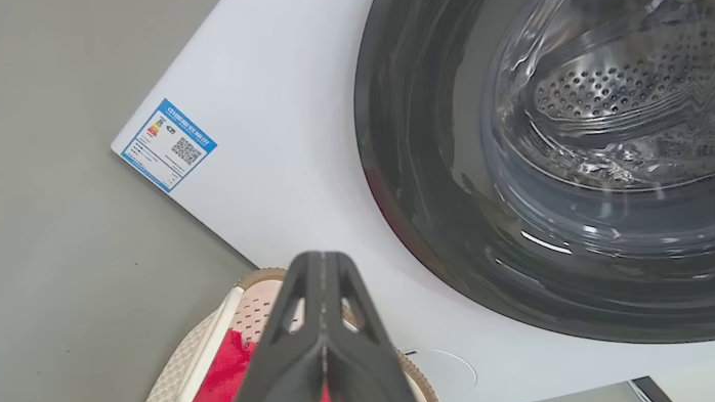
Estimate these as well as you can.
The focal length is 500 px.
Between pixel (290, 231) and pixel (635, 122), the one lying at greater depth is pixel (290, 231).
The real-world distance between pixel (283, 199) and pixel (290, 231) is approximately 4 centimeters.
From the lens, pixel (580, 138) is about 49 centimeters away.
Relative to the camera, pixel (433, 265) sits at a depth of 53 centimeters.
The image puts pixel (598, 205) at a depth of 53 centimeters.
